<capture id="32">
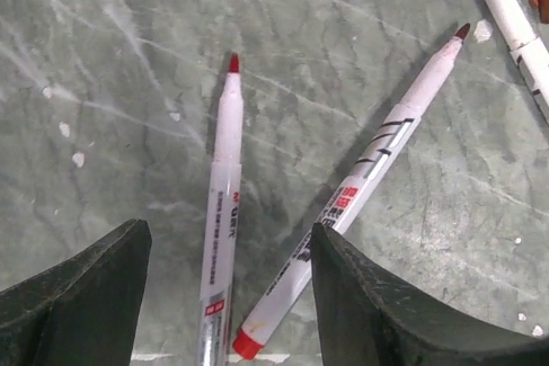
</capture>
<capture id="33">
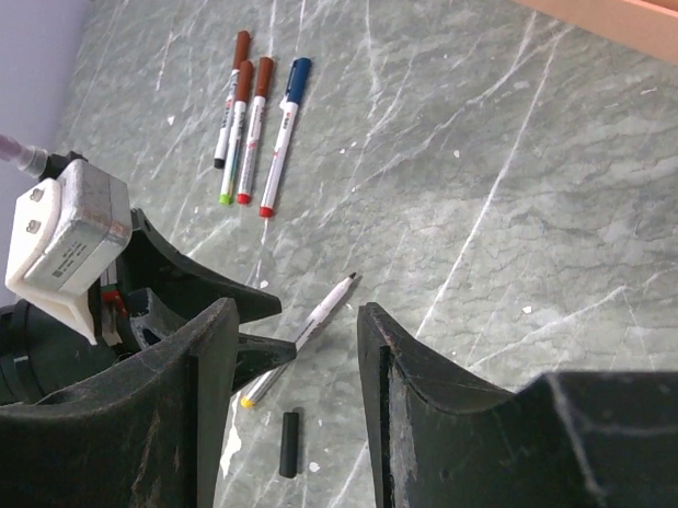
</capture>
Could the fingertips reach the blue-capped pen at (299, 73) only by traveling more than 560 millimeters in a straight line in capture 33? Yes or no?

No.

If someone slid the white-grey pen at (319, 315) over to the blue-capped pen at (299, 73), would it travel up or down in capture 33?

Up.

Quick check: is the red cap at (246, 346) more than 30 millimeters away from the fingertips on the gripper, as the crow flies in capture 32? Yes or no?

Yes.

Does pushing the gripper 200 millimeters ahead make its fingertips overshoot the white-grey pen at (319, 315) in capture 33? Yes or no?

Yes.

